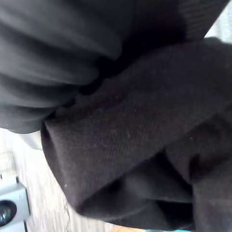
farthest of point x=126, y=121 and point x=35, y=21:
point x=126, y=121
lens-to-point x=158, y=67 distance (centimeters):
5.4
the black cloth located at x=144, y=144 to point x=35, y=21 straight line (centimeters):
5.0
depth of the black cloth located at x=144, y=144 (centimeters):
5.6
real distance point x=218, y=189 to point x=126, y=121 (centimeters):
4.9
